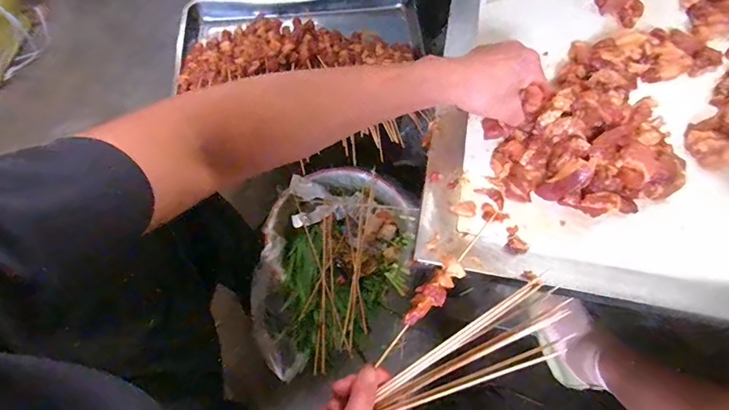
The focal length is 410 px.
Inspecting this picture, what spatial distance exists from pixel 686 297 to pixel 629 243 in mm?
65

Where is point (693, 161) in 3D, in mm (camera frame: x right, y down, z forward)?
(351, -46, 441)

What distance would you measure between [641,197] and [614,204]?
0.046 metres

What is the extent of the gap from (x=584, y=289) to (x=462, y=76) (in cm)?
22.9

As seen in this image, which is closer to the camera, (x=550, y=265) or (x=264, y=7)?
(x=550, y=265)

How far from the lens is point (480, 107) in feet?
1.308

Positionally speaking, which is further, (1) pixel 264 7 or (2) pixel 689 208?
(1) pixel 264 7

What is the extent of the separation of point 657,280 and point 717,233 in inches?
3.39

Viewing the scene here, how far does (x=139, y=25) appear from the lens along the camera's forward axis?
127.4 cm

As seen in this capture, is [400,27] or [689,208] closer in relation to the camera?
[689,208]

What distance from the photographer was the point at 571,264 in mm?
398

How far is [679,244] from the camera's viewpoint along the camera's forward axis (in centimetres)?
40.4

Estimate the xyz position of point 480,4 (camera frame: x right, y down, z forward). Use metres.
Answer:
(0.154, -0.267, 0.551)

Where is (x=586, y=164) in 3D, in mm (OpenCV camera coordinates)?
(214, -39, 397)

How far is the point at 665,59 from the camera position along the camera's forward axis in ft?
1.607

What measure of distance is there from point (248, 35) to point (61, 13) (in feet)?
2.672

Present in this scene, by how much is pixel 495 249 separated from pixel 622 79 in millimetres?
265

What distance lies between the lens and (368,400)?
14.24 inches

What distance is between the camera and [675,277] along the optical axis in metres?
0.387

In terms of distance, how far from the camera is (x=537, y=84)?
0.412m

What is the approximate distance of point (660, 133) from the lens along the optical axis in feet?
1.488

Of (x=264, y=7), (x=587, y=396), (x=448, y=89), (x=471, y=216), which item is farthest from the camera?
(x=264, y=7)

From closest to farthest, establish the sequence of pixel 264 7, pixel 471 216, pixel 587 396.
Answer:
pixel 471 216, pixel 587 396, pixel 264 7
